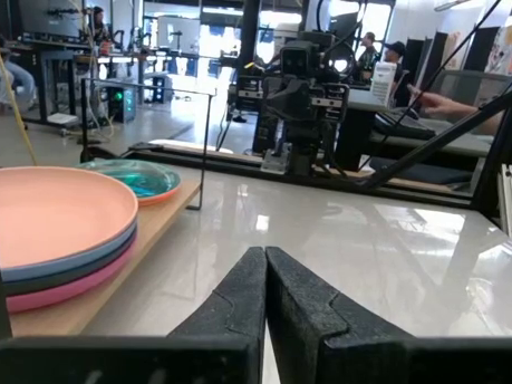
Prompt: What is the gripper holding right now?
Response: Nothing, it's empty

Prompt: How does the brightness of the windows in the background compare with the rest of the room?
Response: The windows are much brighter and look washed out.

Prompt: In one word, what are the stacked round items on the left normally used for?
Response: Serving

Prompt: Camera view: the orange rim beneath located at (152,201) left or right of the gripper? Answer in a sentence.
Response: Relative to my fingers, the orange rim beneath located at (152,201) is on my left.

